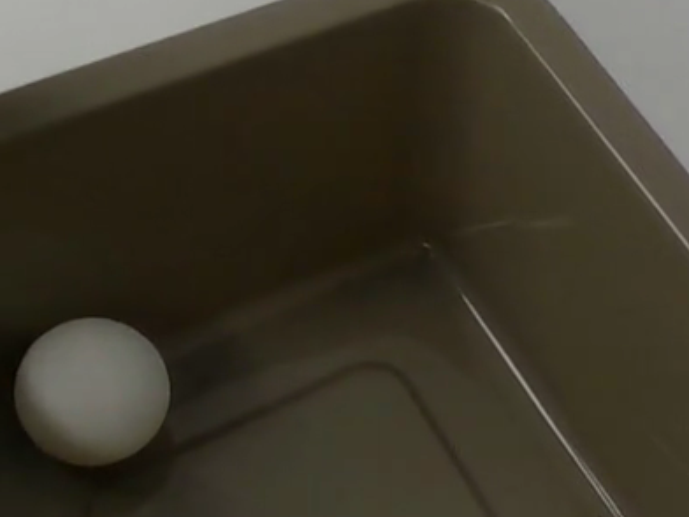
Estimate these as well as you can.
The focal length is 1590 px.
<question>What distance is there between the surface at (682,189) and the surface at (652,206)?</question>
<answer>0.009 metres.</answer>
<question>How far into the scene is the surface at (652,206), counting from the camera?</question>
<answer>0.404 metres.</answer>
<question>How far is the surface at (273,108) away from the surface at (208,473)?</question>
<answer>0.104 metres.</answer>
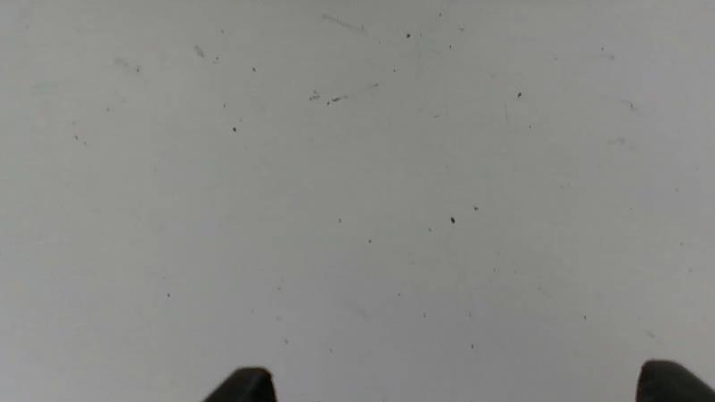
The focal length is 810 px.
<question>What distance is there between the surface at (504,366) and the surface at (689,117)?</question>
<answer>0.155 metres.</answer>
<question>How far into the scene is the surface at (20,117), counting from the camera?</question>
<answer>0.330 metres.</answer>
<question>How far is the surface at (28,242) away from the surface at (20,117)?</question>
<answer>0.061 metres.</answer>
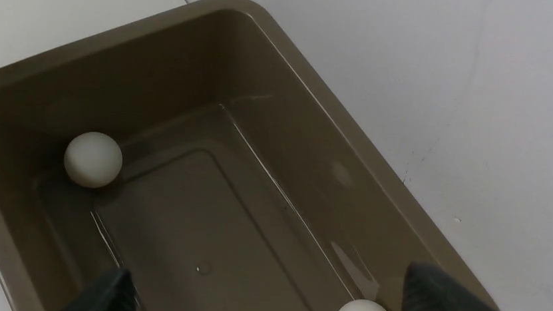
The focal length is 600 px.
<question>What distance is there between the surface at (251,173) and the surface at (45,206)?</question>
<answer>0.154 metres.</answer>
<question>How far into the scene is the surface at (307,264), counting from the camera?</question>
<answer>0.441 metres.</answer>
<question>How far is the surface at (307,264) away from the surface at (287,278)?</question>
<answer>0.019 metres.</answer>
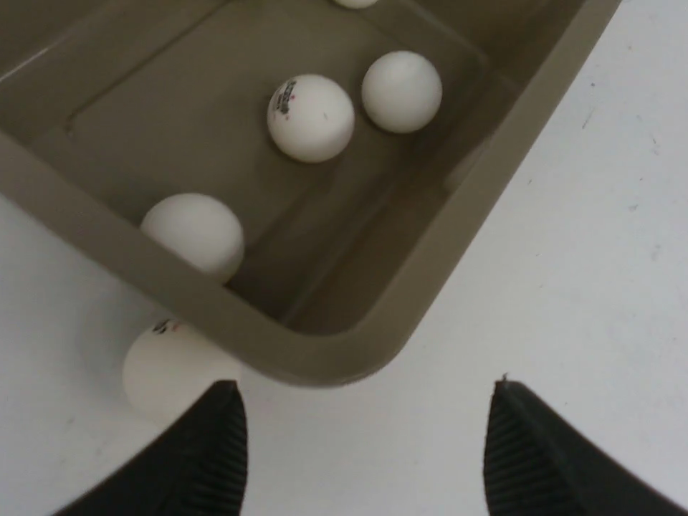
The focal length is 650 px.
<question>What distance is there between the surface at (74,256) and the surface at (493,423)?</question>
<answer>0.211 metres.</answer>
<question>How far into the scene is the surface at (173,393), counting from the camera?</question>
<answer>0.220 metres.</answer>
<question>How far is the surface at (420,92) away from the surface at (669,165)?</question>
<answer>0.187 metres.</answer>
